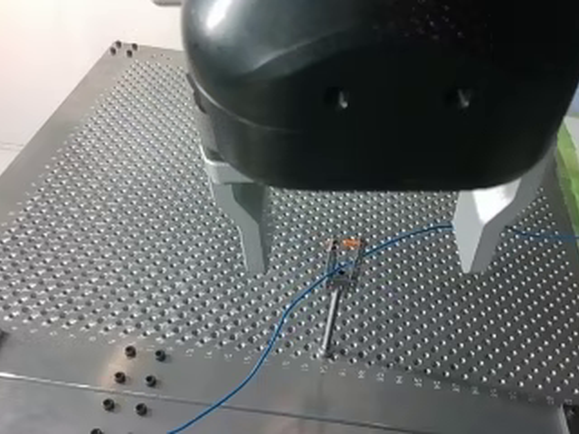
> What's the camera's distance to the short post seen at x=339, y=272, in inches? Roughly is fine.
20 in
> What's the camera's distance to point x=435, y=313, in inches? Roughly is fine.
25 in
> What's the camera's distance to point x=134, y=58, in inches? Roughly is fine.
41 in
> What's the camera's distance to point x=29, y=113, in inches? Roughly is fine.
70 in
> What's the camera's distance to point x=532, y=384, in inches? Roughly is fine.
22 in
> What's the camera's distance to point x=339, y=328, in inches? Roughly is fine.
24 in
